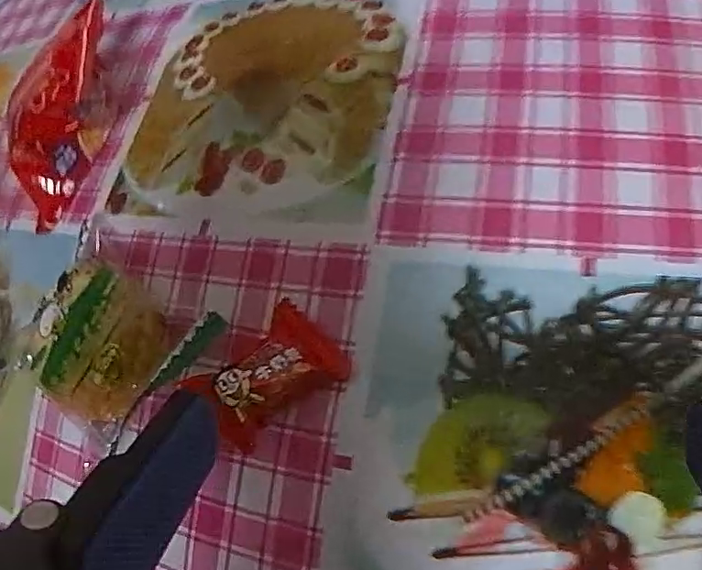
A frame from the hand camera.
| depth to the pink checked tablecloth seen at <584, 98> | 0.157 m |
| camera depth of pixel <609, 463> | 0.122 m |
| deeper of pixel <127, 75> and pixel <589, 538> | pixel <127, 75> |
| greater camera distance (pixel <612, 204>, pixel <474, 123>) | pixel <474, 123> |
| closest between pixel <405, 408> and pixel <104, 230> | pixel <405, 408> |
